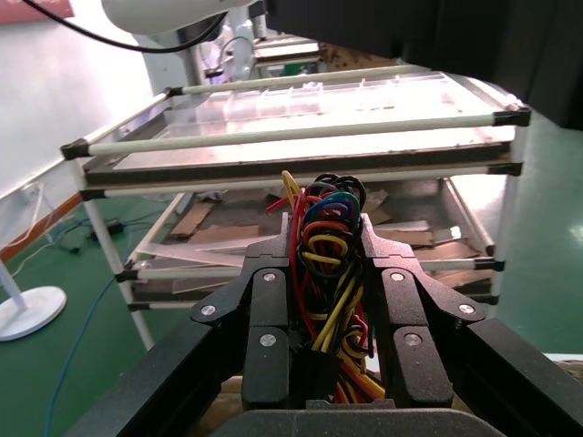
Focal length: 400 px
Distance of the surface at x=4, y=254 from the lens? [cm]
243.2 cm
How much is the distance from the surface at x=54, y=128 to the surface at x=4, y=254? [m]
0.943 m
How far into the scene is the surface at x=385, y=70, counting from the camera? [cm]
145.1 cm
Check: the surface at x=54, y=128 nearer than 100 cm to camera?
no
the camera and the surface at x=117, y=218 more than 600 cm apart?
no
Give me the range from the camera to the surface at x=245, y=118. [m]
1.337 m
